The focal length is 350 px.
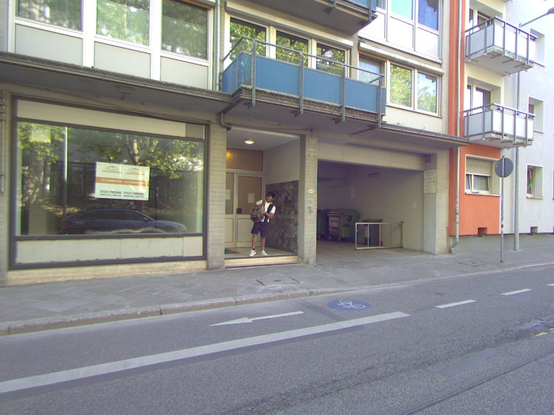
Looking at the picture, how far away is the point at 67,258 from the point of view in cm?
722

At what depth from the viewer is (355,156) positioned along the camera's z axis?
10865 mm

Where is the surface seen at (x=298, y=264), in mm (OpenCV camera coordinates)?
(561, 1411, 8954)

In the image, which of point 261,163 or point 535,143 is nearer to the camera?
point 261,163

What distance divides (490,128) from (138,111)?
10.5 m

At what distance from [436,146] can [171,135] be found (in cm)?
865

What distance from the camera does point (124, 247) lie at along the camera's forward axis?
7624mm

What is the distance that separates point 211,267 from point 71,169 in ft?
42.2

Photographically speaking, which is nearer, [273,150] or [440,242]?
[273,150]

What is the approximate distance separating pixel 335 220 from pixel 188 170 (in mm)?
7711

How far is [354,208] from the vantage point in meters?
15.5

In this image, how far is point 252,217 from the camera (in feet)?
30.0

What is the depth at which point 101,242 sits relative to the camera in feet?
24.6

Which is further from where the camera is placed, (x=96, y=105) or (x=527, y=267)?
(x=527, y=267)

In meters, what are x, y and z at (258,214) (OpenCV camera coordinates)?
(-0.46, 0.16, 9.13)

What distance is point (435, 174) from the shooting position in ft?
38.5

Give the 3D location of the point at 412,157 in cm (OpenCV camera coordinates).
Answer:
(477, -171, 1204)

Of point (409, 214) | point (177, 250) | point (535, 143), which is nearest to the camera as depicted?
point (177, 250)

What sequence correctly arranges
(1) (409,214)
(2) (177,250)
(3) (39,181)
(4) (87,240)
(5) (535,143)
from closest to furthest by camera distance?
(4) (87,240) < (2) (177,250) < (3) (39,181) < (1) (409,214) < (5) (535,143)

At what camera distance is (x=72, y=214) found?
19399 millimetres

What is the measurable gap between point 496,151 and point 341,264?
8.56 metres

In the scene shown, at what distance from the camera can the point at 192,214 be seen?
355 inches

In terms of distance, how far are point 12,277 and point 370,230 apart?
11.3 metres
